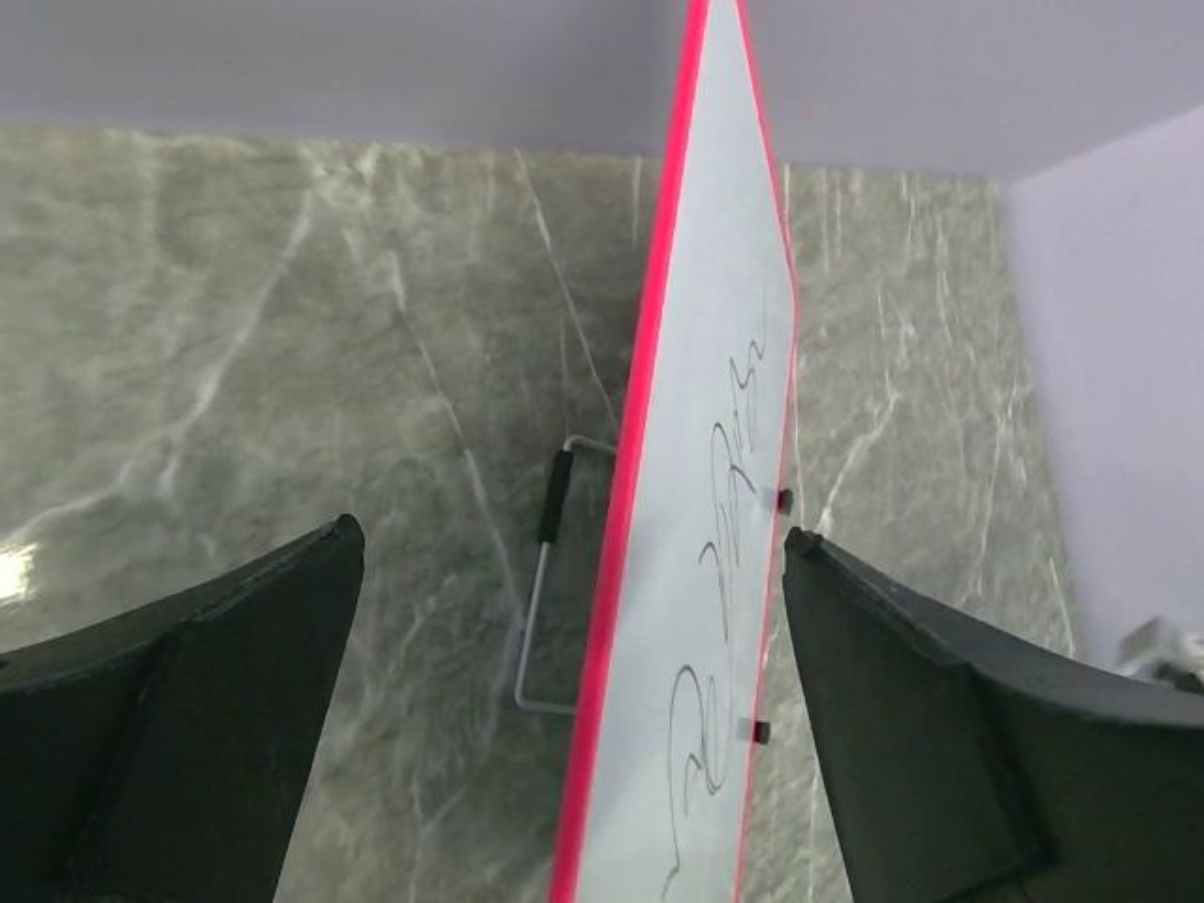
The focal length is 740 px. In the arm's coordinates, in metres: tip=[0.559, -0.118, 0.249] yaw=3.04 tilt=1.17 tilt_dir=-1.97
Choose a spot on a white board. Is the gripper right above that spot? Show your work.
White board: at (674, 657)
Going straight down, the gripper lands at: (302, 570)
Error right in the picture ≈ 0.092 m
Error up in the picture ≈ -0.031 m
Picture right, in the arm's axes = (cos(yaw), sin(yaw)) = (cos(3.04), sin(3.04)) = (-0.995, 0.101)
Picture up, in the arm's axes = (-sin(yaw), cos(yaw)) = (-0.101, -0.995)
Move = error right · picture right + error up · picture up = 0.092 · (-0.995, 0.101) + (-0.031) · (-0.101, -0.995) = (-0.088, 0.040) m
Target = tip + move = (0.559, -0.118) + (-0.088, 0.040) = (0.471, -0.078) m
Distance to move = √((-0.088)² + 0.040²) = 0.097 m
Lined up (within 0.02 m)? 0.097 ≥ 0.02, so no
